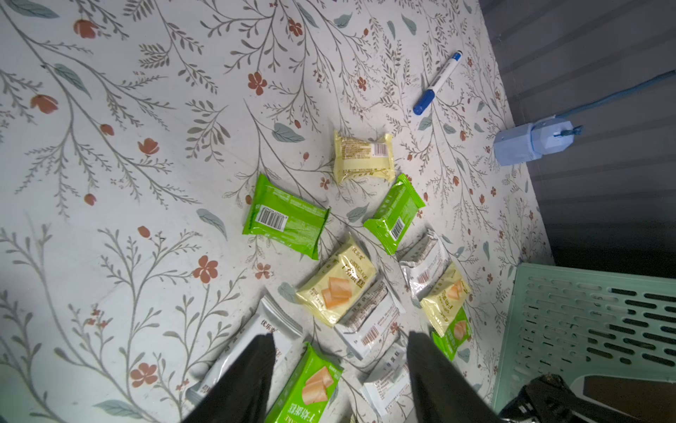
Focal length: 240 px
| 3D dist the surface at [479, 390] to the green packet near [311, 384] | 31.2 cm |
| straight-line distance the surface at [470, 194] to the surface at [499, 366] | 28.0 cm |
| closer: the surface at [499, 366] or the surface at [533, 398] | the surface at [533, 398] |
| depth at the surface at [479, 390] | 37.5 cm |
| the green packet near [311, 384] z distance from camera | 22.3 cm |
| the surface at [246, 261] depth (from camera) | 21.4 cm |
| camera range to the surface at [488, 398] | 38.7 cm |
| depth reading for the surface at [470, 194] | 39.1 cm |
